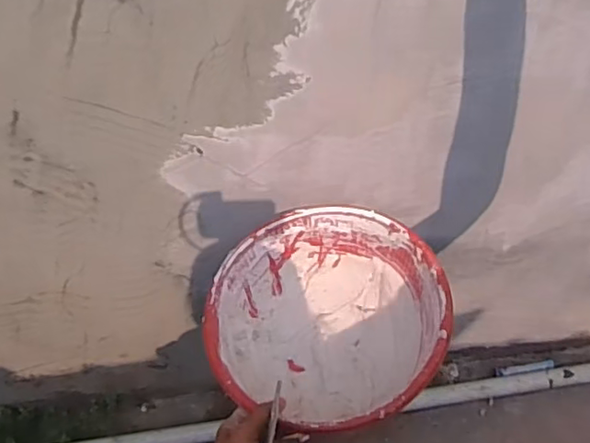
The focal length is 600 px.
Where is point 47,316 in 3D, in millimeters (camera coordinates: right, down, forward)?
(-422, 164, 1041)

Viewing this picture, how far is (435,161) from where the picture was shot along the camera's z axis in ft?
2.464

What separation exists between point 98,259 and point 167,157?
0.266 m

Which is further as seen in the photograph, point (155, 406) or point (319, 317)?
point (155, 406)

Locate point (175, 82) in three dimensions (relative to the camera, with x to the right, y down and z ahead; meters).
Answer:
(-0.115, -0.133, 0.606)

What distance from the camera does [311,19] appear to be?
55.4 cm

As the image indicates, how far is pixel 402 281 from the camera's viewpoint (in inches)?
28.10

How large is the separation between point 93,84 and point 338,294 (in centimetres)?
35.9

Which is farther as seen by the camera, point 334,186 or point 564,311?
point 564,311

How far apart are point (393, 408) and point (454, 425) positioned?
1.028 metres

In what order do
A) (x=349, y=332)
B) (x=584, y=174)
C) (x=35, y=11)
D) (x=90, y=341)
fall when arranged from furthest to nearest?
(x=90, y=341)
(x=584, y=174)
(x=349, y=332)
(x=35, y=11)

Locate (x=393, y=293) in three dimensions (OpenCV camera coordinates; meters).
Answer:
(0.118, 0.087, 0.713)

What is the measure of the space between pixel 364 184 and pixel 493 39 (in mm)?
255

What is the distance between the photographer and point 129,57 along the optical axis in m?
0.573

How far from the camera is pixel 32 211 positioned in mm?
772

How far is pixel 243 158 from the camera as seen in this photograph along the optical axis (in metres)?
0.716

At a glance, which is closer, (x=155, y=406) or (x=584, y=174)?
(x=584, y=174)

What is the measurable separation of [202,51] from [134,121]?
0.399ft

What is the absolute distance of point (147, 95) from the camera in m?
0.619

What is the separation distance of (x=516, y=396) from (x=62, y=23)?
1371 millimetres

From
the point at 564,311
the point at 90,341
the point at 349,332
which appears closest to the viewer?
the point at 349,332

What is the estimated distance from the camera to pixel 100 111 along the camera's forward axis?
0.632 meters

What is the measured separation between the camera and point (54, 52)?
0.562m
